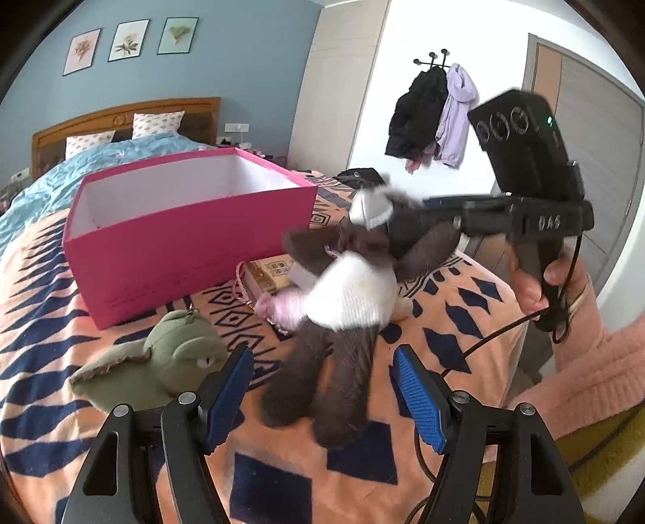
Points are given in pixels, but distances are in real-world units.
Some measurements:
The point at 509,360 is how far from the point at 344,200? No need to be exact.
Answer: 0.50 m
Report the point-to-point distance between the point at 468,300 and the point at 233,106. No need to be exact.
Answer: 2.39 m
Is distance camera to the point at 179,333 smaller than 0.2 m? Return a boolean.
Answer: true
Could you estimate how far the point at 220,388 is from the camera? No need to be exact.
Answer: 0.08 m
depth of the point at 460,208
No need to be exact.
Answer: 0.12 m
